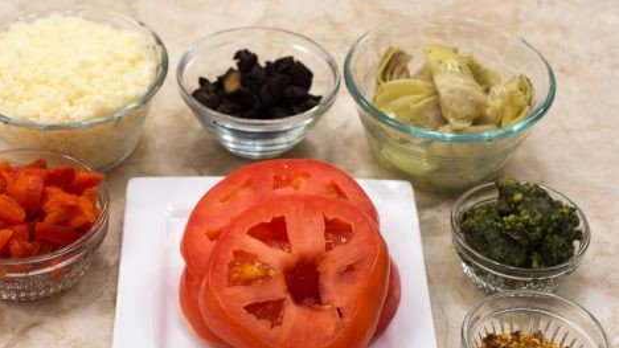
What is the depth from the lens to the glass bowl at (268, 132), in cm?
87.0
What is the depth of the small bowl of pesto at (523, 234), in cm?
75.5
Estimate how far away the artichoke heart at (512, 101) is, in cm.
82.0
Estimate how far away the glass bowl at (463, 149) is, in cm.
83.0
